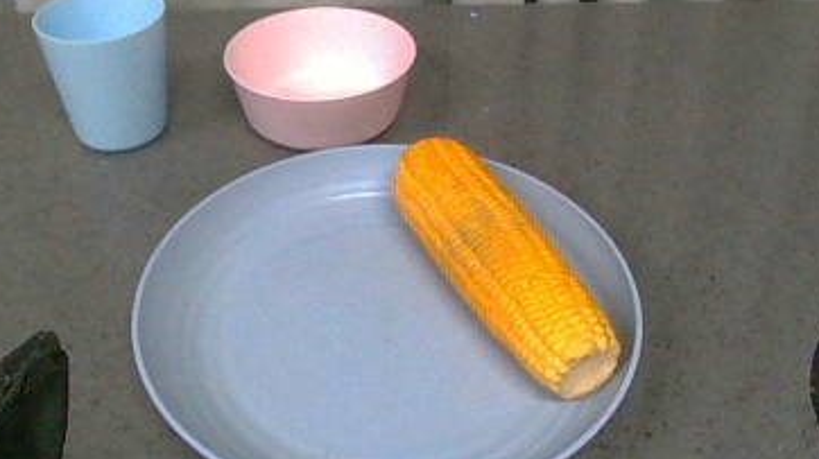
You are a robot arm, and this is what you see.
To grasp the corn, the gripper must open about 47 mm.
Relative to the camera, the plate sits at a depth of 406 mm.
